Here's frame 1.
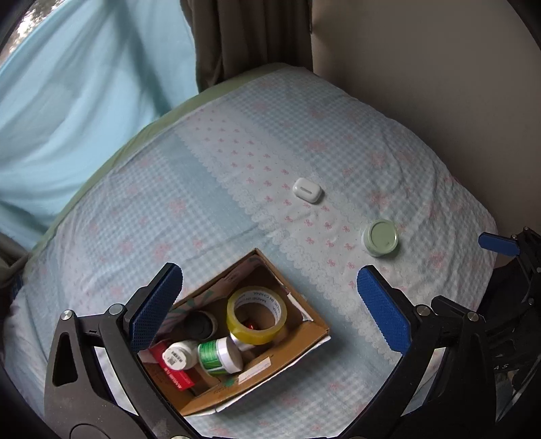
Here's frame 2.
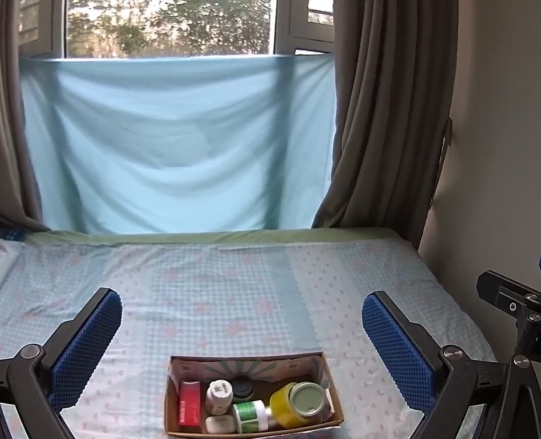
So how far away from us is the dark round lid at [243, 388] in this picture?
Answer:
50.1 cm
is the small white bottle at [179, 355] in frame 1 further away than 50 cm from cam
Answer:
No
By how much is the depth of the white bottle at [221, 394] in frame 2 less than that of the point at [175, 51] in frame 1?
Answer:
15.2 cm
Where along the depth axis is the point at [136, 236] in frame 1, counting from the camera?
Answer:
41.0 cm
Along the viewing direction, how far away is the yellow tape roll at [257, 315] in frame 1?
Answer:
33.7 cm
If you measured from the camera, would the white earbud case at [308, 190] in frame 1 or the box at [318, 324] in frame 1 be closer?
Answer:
The box
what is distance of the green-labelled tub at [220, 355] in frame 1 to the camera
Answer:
25.7 cm
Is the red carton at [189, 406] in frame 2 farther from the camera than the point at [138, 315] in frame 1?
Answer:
Yes
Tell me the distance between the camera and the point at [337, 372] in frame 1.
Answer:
27.7 cm
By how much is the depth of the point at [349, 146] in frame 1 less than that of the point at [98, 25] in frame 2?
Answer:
26.7 cm
